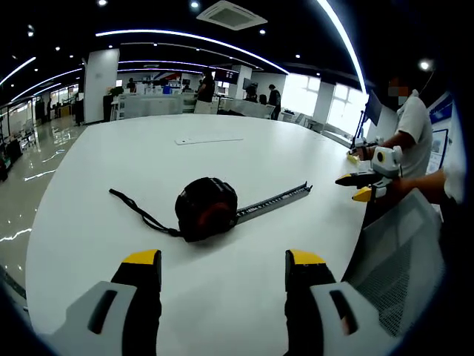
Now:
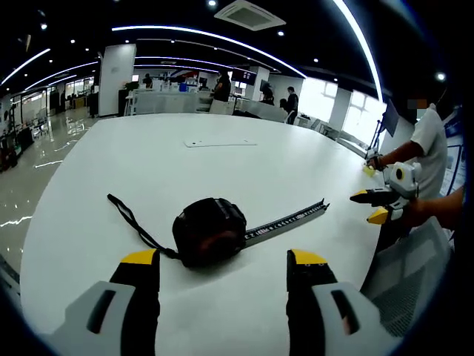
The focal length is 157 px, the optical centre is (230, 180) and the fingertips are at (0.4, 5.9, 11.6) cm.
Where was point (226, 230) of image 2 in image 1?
[220, 202]
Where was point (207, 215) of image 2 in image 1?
[204, 190]
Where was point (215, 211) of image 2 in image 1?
[210, 186]
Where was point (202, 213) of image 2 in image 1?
[200, 188]
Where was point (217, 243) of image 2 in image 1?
[213, 215]
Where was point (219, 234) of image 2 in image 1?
[214, 205]
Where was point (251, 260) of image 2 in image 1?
[244, 234]
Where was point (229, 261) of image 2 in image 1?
[225, 235]
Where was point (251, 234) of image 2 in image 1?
[242, 212]
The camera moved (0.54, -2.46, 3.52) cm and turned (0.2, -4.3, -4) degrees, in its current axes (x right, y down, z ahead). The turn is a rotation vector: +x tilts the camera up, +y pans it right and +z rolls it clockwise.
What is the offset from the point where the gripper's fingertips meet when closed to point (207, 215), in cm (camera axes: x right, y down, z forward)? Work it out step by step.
In image 1: (204, 190)
Lens distortion: small
Corrected for the turn = (204, 190) rotated by (-0.2, 4.3, 4) degrees = (215, 189)
Disparity in y = 189 - 215 = -26 px
Pixels from centre = 189 - 180 = 9 px
Depth = (focal length · move down - pixels from centre · move ahead) / disparity = (157 · (-2.46) - 9 · 3.52) / (-26) = (-386.22 - 31.68) / (-26) = -417.9 / (-26) = 16.1 cm
Right of the camera = (x - centre x) · depth / focal length = (207 - 230) · 16.1 / 157 = -2.4 cm
Down from the camera = (y - centre y) · depth / focal length = (215 - 180) · 16.1 / 157 = 3.6 cm
Offset = (right, down, depth) - fingertips = (-2.4, 3.6, 16.1) - (0.4, 5.9, 11.6) = (-2.8, -2.3, 4.5) cm
Is that point where the fingertips would close? no
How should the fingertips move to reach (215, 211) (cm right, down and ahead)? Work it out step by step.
In image 1: (210, 186)
Lens distortion: small
Corrected for the turn = (210, 186) rotated by (-0.2, 4.3, 4) degrees = (221, 186)
Disparity in y = 186 - 211 = -25 px
Pixels from centre = 186 - 180 = 6 px
Depth = (focal length · move down - pixels from centre · move ahead) / disparity = (157 · (-2.46) - 6 · 3.52) / (-25) = (-386.22 - 21.12) / (-25) = -407.34 / (-25) = 16.3 cm
Right of the camera ≈ -1.7 cm
Down from the camera ≈ 3.3 cm
Offset = (right, down, depth) - fingertips = (-1.7, 3.3, 16.3) - (0.4, 5.9, 11.6) = (-2.1, -2.6, 4.7) cm
Is that point where the fingertips would close? no
